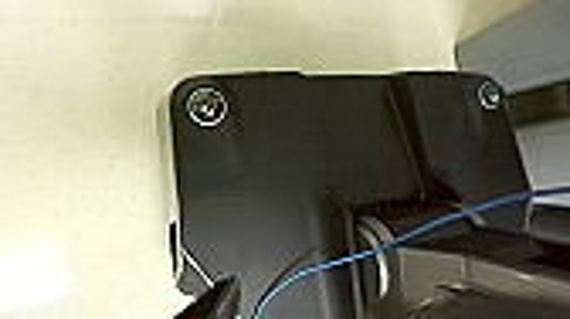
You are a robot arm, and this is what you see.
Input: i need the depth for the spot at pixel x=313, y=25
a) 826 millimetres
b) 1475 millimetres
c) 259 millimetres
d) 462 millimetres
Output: a
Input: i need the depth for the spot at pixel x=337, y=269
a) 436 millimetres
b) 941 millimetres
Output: a
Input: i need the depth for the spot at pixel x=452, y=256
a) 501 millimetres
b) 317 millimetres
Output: b
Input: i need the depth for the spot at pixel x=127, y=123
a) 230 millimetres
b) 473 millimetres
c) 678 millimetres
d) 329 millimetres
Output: c
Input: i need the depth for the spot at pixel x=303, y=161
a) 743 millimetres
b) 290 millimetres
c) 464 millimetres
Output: c
